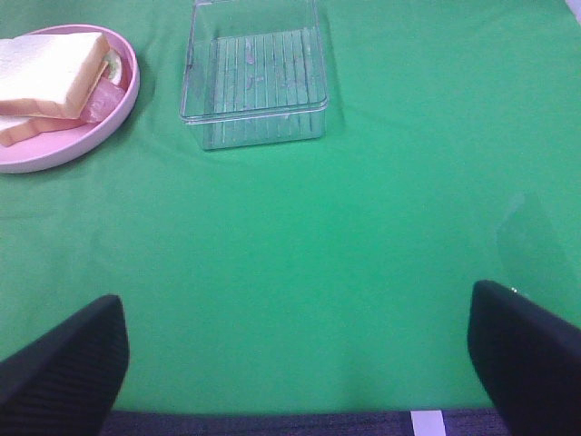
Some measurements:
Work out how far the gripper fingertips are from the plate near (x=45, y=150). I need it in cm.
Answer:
41.6cm
